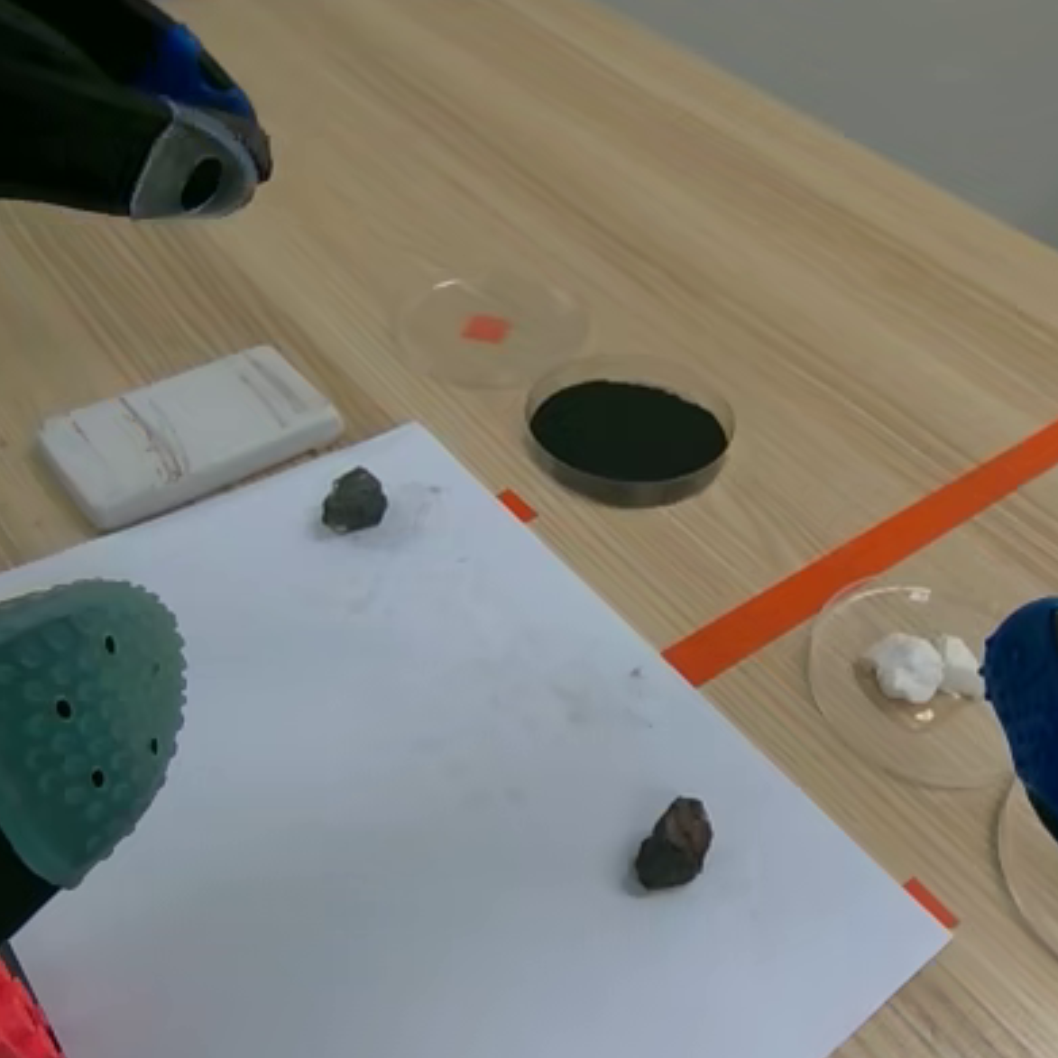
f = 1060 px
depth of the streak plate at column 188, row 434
The streak plate at column 188, row 434 sits about 16.5 inches away.
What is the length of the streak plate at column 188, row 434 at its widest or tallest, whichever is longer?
I make the streak plate at column 188, row 434 about 4.1 inches.
